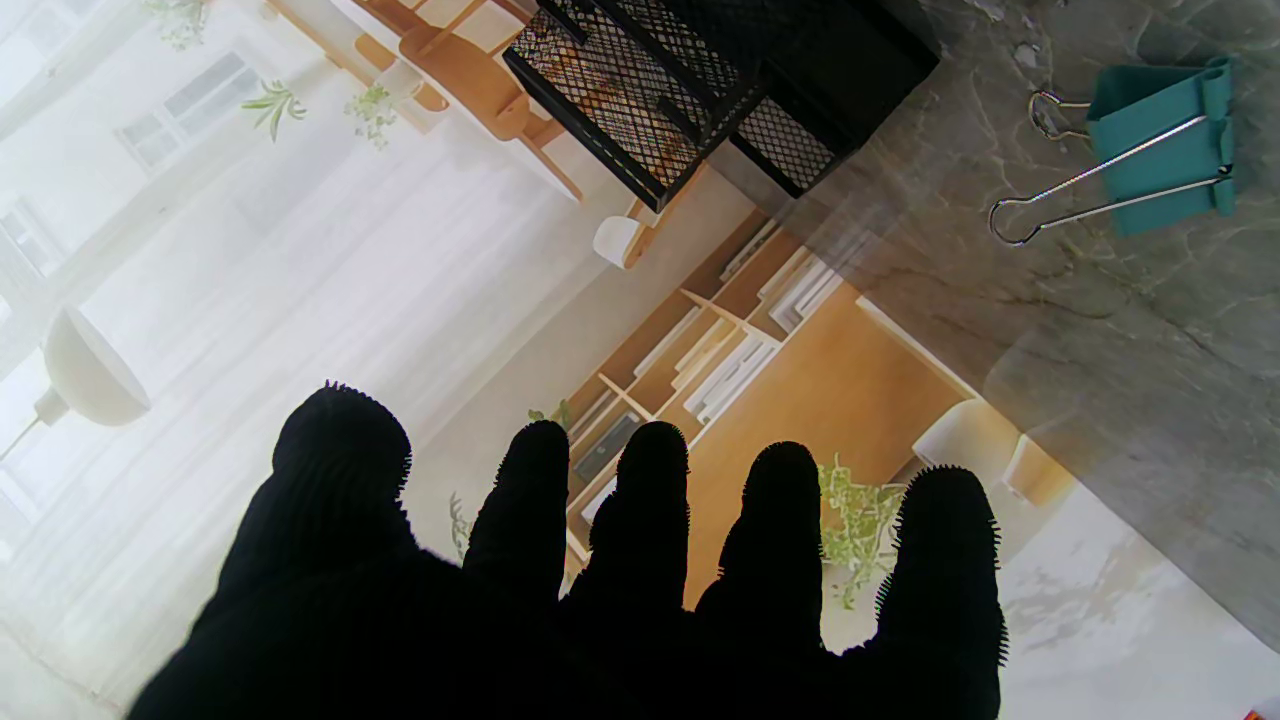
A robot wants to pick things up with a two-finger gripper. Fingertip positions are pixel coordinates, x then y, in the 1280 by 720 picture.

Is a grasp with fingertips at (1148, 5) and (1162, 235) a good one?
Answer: Yes

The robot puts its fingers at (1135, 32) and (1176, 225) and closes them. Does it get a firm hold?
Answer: Yes

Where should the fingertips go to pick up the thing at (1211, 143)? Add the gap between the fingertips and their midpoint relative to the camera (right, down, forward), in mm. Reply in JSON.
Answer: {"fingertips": [[1150, 28], [1183, 228]], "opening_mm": 74, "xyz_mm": [152, -63, 149]}

